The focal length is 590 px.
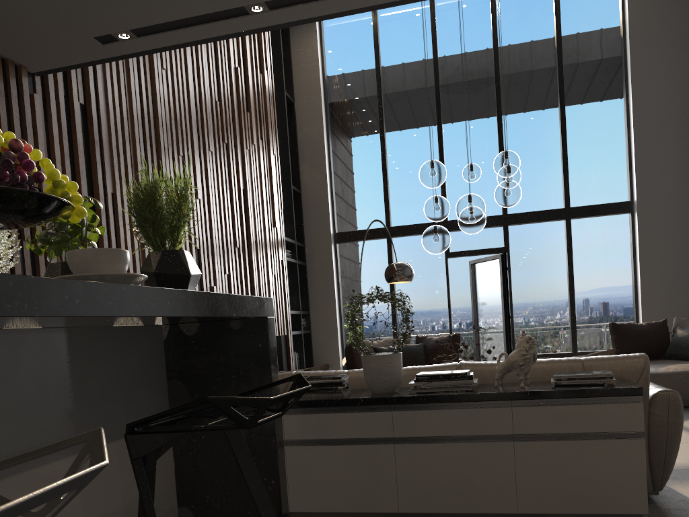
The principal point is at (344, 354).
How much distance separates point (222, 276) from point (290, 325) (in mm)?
2012

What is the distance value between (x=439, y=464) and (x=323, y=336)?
6.30 m

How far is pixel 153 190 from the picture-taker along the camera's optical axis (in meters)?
1.36

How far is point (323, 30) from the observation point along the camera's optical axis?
906cm

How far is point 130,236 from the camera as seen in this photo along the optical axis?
13.9 ft

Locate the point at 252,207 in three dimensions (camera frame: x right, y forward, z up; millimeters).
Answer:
(-1029, 6598, 1651)

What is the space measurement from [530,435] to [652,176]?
6.67 metres

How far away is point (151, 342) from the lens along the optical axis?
1.50m

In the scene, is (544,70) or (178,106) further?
(544,70)

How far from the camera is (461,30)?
28.2 feet

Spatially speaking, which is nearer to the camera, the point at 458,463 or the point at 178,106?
the point at 458,463

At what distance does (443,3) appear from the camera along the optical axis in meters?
8.64

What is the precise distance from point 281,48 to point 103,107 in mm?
5262

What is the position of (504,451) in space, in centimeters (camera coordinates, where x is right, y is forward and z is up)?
(77, 282, -46)

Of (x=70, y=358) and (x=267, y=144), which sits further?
(x=267, y=144)

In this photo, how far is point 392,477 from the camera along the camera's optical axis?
2.95 meters

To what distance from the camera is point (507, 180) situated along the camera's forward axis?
4626mm

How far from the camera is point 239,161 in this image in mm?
6263

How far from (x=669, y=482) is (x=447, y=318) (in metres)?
5.55

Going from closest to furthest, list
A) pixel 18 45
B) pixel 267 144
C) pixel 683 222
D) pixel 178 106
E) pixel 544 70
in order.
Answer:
pixel 18 45 < pixel 178 106 < pixel 267 144 < pixel 683 222 < pixel 544 70

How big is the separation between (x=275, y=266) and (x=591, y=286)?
4543 mm

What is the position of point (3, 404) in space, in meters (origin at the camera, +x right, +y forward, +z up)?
(-0.60, 1.03, -0.09)

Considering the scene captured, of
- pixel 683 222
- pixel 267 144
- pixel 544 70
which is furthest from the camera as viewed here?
pixel 544 70
